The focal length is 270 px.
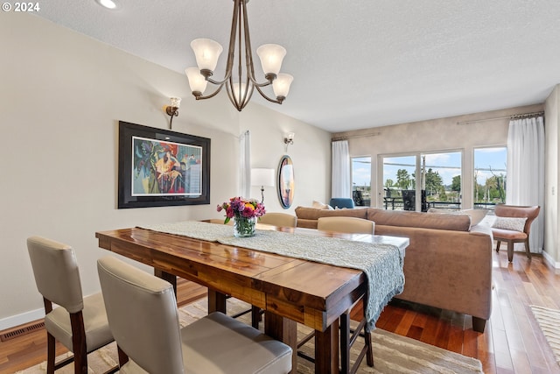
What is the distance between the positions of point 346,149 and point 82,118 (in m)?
5.24

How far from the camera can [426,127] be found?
550 centimetres

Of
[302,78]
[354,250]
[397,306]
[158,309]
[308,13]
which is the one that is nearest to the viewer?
[158,309]

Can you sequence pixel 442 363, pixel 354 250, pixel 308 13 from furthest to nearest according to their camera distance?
pixel 308 13 > pixel 442 363 > pixel 354 250

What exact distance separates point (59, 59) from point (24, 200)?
4.00 feet

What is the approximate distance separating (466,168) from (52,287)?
6.12 meters

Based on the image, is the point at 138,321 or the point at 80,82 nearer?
the point at 138,321

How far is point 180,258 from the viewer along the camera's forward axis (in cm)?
127

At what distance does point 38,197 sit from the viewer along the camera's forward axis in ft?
7.19

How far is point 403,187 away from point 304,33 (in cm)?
452

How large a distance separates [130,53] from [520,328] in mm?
4337

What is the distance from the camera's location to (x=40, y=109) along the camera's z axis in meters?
2.20

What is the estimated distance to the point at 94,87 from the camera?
250 cm

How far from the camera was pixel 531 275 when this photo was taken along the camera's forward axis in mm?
3383

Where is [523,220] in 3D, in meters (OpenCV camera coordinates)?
(3.68, 0.50, 4.04)

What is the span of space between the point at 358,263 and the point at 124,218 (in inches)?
98.1

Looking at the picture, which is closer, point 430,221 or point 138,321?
point 138,321

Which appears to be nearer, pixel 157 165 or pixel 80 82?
pixel 80 82

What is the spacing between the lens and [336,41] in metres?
2.55

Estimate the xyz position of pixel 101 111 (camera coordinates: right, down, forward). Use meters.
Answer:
(-1.70, -0.72, 2.54)

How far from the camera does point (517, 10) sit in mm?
2090

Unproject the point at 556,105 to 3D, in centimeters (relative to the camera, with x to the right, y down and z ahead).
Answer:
(377, -111, 364)

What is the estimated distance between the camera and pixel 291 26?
91.1 inches
